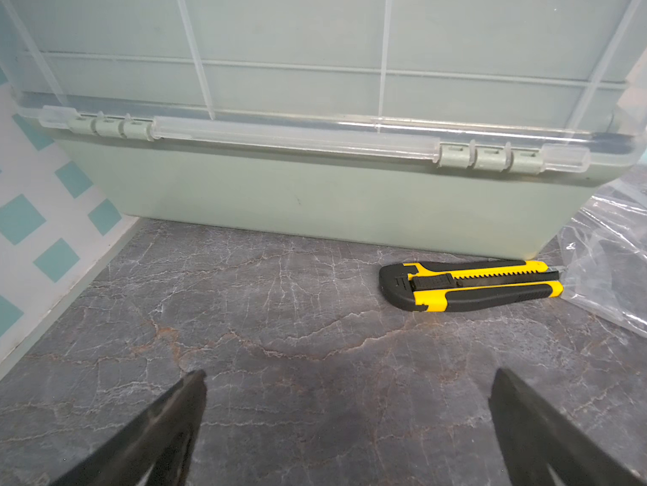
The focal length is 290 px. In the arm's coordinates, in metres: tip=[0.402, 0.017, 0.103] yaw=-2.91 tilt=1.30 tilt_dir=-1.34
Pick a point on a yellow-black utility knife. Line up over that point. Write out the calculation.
Yellow-black utility knife: pixel (421, 286)
Going straight down, the gripper lands at: (347, 457)
Error right in the image ~ 0.056 m
Error up in the image ~ 0.093 m
Image right, in the arm's axes = (cos(yaw), sin(yaw)) = (cos(-2.91), sin(-2.91)) = (-0.973, -0.230)
Image up, in the arm's axes = (-sin(yaw), cos(yaw)) = (0.230, -0.973)
Move = error right * image right + error up * image up = 0.056 * (-0.973, -0.230) + 0.093 * (0.230, -0.973) = (-0.033, -0.103) m
New position = tip + move = (0.402, 0.017) + (-0.033, -0.103) = (0.369, -0.086) m
Length of the move = sqrt((-0.033)**2 + (-0.103)**2) = 0.108 m
Lined up before moving (within 0.02 m)? 0.108 >= 0.02, so no
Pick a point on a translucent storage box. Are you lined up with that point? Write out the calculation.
Translucent storage box: pixel (412, 113)
Going straight down, the gripper lands at: (347, 457)
Error right in the image ~ 0.038 m
Error up in the image ~ 0.125 m
Image right, in the arm's axes = (cos(yaw), sin(yaw)) = (cos(-2.91), sin(-2.91)) = (-0.973, -0.230)
Image up, in the arm's axes = (-sin(yaw), cos(yaw)) = (0.230, -0.973)
Move = error right * image right + error up * image up = 0.038 * (-0.973, -0.230) + 0.125 * (0.230, -0.973) = (-0.008, -0.130) m
New position = tip + move = (0.402, 0.017) + (-0.008, -0.130) = (0.394, -0.113) m
Length of the move = sqrt((-0.008)**2 + (-0.130)**2) = 0.130 m
Lined up (within 0.02 m)? 0.130 >= 0.02, so no
